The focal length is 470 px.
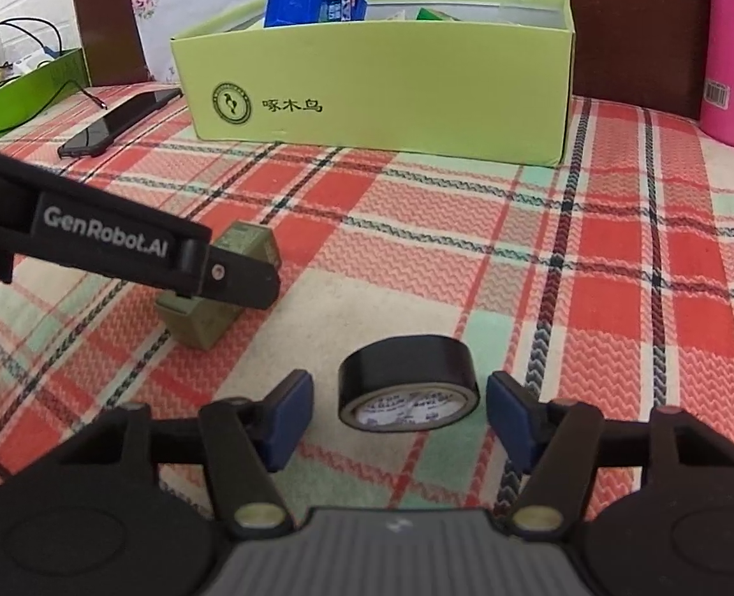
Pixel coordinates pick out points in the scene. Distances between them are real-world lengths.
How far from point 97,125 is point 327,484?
0.446 m

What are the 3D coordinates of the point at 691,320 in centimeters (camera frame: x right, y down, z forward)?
(14.2, 1.2, 17.4)

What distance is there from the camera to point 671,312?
0.179 m

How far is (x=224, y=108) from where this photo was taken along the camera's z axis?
31.9 centimetres

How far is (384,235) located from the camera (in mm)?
240

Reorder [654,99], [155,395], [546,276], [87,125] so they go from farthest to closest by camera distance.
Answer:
1. [87,125]
2. [654,99]
3. [546,276]
4. [155,395]

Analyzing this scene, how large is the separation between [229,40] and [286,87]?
53 millimetres

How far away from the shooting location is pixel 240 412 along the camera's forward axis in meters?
0.094

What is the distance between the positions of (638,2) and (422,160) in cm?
24.0

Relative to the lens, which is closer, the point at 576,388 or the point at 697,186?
the point at 576,388

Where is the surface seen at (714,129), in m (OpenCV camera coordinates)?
(0.268, -0.127, 0.278)

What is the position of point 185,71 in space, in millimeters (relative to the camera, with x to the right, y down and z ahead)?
(-138, -165, 305)

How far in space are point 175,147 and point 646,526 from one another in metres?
0.384

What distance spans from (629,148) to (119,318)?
319 millimetres

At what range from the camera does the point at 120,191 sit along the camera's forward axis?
12.17 inches

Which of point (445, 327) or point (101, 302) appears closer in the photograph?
point (445, 327)

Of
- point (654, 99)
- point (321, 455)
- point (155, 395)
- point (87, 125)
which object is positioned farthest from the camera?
point (87, 125)

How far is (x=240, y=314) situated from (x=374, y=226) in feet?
0.276

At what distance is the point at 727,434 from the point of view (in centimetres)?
13.3

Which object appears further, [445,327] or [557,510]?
[445,327]

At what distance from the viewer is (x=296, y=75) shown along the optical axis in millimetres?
280

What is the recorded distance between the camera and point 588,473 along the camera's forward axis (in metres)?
0.067

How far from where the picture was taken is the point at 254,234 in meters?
0.188
